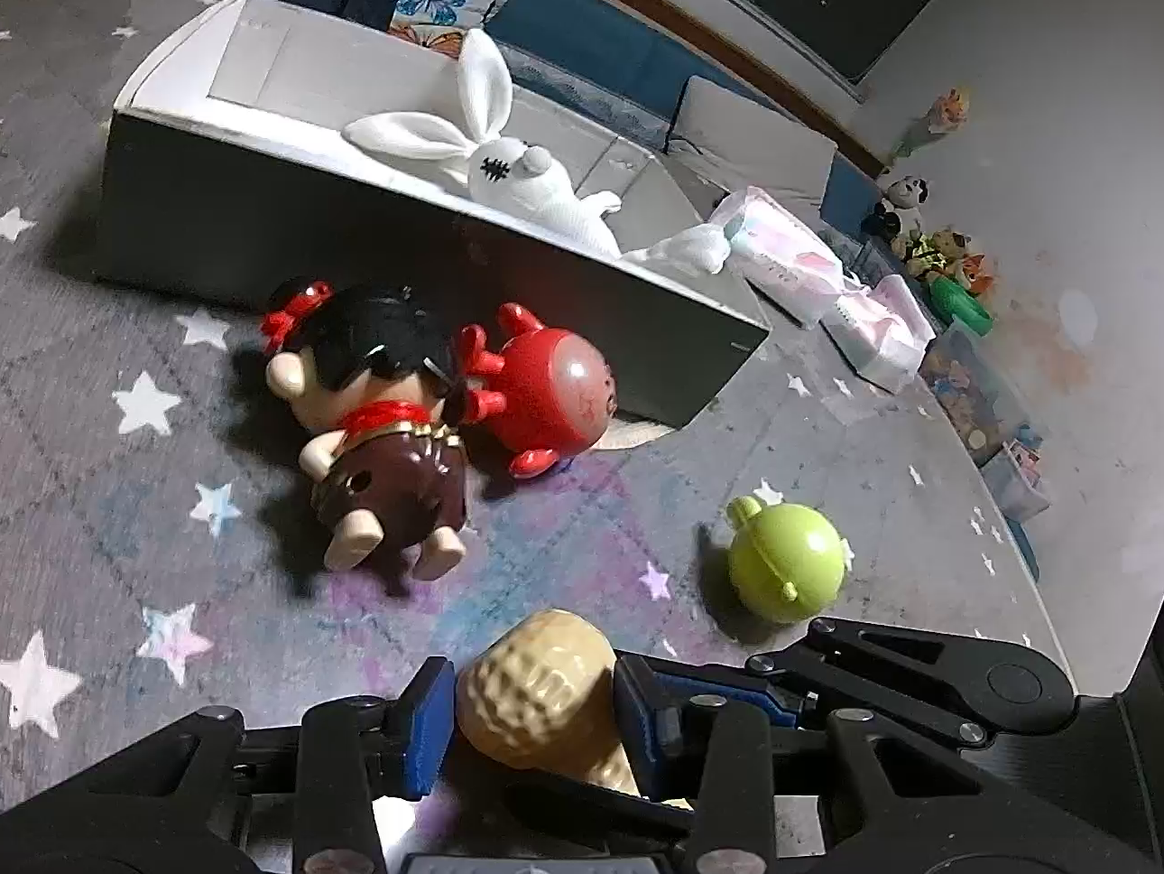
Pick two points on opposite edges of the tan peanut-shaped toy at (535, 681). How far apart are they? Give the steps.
Physical size ~ 3.9 cm
Edge pixels: (525, 618), (550, 774)
Apparent size = sqrt((550 - 525)**2 + (774 - 618)**2) = 158 px
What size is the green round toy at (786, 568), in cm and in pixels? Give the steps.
Physical size ~ 4.9 cm
Edge pixels: (786, 625), (788, 503)
Apparent size = sqrt((788 - 786)**2 + (625 - 503)**2) = 122 px
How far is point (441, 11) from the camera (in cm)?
126.5
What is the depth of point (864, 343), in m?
0.54
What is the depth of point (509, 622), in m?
0.21
